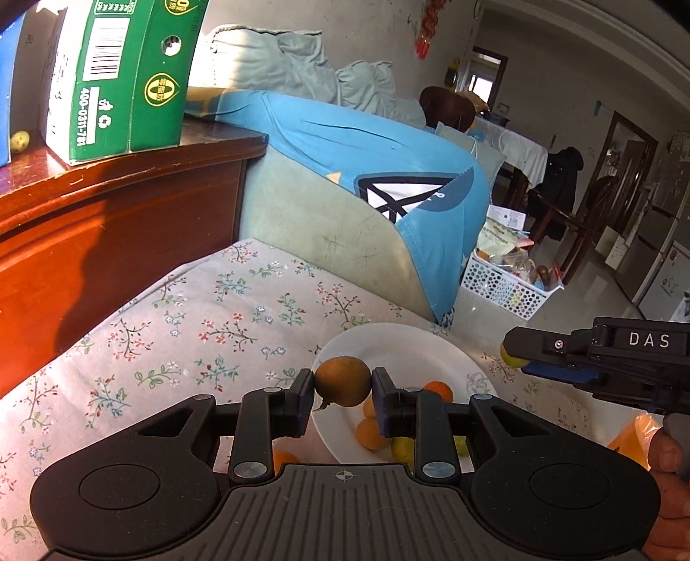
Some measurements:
Quick check: how far is point (354, 339) from the green carton at (112, 77)? 0.339 metres
Quick check: how far is the floral cloth at (207, 327) from the red-brown wooden cabinet at (108, 225)? 0.149 metres
Quick check: how far is the white plate at (405, 345) from the blue-covered cushion at (367, 172)? 0.205 metres
Quick check: how far is point (345, 472) from the small brown round fruit at (342, 381)? 0.085 metres
Quick check: how far is point (503, 283) from point (286, 376)? 1.103 metres
Quick check: how far is point (461, 153) from point (499, 420)? 0.321 metres
